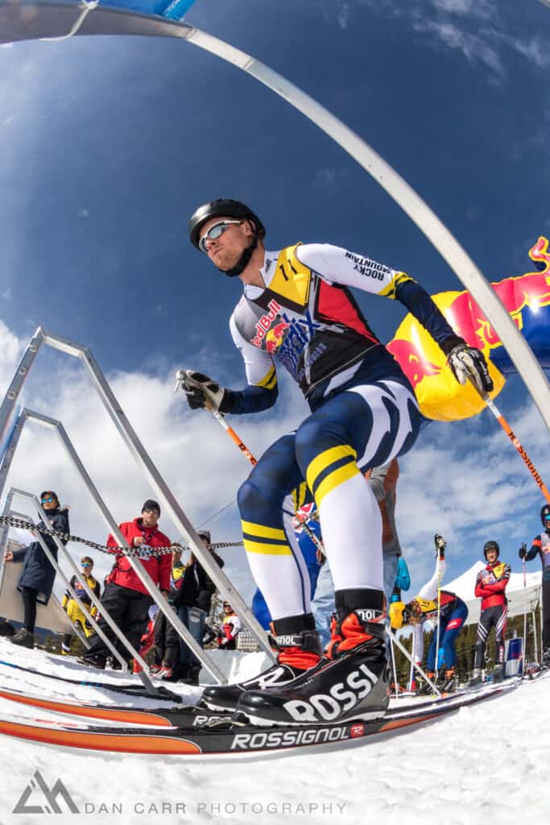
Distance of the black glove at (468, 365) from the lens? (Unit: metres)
1.879 m.
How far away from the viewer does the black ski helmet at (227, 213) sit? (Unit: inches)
92.9 in.
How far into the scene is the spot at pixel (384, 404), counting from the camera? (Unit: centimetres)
200.0 cm.
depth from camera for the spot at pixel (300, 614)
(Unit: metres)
1.979 m.
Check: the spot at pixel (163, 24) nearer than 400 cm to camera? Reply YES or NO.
YES.
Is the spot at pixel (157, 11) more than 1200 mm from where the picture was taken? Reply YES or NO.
YES.
